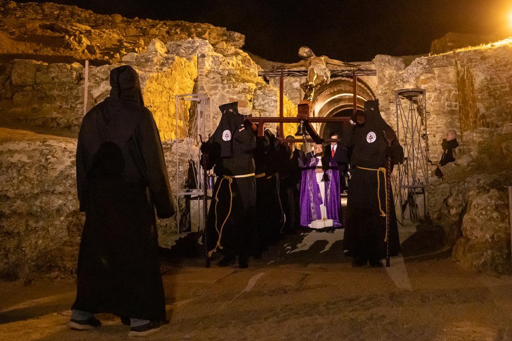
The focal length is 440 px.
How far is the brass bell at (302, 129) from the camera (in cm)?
753.1
